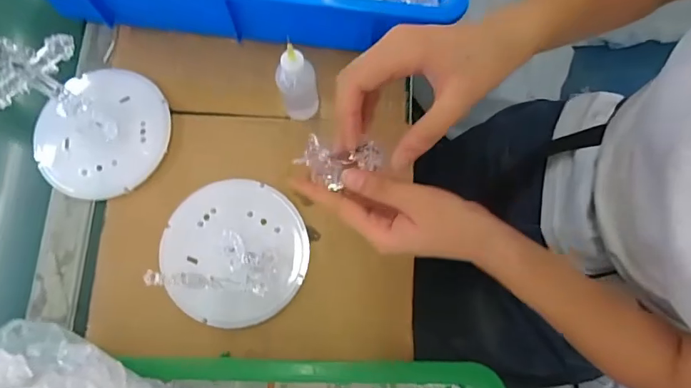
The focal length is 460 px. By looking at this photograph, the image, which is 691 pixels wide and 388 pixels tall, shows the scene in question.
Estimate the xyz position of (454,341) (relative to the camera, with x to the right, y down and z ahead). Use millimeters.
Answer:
(119, 161, 506)

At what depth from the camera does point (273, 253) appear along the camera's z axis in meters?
0.417

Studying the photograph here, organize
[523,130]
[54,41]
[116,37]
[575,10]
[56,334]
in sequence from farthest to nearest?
[523,130], [116,37], [54,41], [575,10], [56,334]

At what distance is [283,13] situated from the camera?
1.342 feet

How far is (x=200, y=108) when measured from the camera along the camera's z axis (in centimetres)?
45.7

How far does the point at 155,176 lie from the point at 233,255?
113mm

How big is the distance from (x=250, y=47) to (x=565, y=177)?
14.09 inches

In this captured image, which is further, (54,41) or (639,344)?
(54,41)

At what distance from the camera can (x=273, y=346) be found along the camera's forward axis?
395mm

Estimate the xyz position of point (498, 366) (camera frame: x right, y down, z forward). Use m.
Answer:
(0.169, 0.190, 0.510)

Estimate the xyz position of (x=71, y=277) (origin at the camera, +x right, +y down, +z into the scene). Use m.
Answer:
(-0.248, 0.075, 0.419)

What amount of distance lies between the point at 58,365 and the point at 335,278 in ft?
0.715

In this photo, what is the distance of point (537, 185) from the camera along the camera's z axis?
20.31 inches

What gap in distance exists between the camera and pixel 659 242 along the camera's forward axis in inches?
12.94

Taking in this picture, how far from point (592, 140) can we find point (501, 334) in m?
0.227

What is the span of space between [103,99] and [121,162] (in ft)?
0.224

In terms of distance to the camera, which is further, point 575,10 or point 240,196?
point 240,196

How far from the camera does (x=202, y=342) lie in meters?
0.391

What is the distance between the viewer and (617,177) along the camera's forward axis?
40.7 cm

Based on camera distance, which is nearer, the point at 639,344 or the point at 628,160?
the point at 639,344

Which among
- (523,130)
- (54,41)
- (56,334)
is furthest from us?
(523,130)

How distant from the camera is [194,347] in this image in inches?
15.22

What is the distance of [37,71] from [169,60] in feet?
0.394
